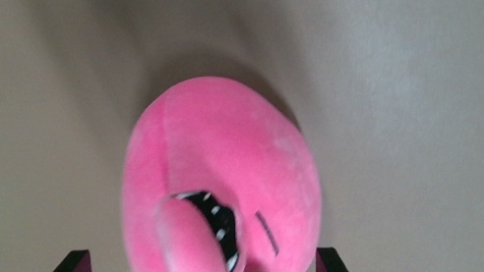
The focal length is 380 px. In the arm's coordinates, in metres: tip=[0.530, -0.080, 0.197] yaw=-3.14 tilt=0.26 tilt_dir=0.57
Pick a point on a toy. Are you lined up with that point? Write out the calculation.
Toy: pixel (221, 193)
Going straight down, the gripper lands at: (235, 187)
Gap right in the image ≈ -0.007 m
Gap up in the image ≈ -0.001 m
Image right, in the arm's axes = (cos(yaw), sin(yaw)) = (cos(-3.14), sin(-3.14)) = (-1.000, -0.002)
Image up, in the arm's axes = (-sin(yaw), cos(yaw)) = (0.002, -1.000)
Move = gap right × image right + gap up × image up = -0.007 × (-1.000, -0.002) + (-0.001) × (0.002, -1.000) = (0.007, 0.001) m
Goal = tip + move = (0.530, -0.080) + (0.007, 0.001) = (0.537, -0.079) m
Distance to move = √(0.007² + 0.001²) = 0.007 m
Lined up (within 0.02 m)? 0.007 < 0.02, so yes
